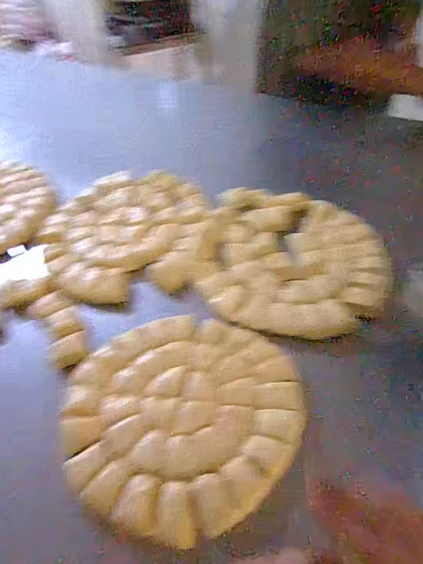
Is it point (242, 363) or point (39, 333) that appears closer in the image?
point (242, 363)

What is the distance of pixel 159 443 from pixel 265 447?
0.121 m

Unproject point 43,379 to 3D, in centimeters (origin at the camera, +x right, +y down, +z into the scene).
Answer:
(-22.9, 13.3, 50.2)

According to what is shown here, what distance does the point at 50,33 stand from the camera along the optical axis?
2.037 metres

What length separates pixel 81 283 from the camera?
0.581 metres

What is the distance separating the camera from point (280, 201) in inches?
27.11

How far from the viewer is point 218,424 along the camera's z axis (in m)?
0.436

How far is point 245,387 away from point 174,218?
0.333 meters

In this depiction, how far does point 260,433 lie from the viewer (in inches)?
16.71

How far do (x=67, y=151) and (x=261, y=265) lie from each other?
61.6cm

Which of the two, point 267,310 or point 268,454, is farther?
point 267,310

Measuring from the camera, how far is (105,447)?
418 millimetres

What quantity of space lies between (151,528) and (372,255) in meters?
0.481

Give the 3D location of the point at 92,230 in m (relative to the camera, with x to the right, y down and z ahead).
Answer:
(-0.208, -0.091, 0.647)

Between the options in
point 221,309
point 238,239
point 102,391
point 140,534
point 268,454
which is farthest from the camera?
point 238,239

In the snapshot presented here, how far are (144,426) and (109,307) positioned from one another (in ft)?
0.659

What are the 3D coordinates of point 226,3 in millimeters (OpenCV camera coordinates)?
(66, -1204, 1598)

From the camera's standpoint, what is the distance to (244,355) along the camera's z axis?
482 millimetres

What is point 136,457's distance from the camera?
16.29 inches

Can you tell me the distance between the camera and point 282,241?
0.626 metres

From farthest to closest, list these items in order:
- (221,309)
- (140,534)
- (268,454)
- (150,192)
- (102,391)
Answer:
(150,192), (221,309), (102,391), (268,454), (140,534)

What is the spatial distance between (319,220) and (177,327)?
1.056 ft

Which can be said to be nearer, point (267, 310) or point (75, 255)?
point (267, 310)
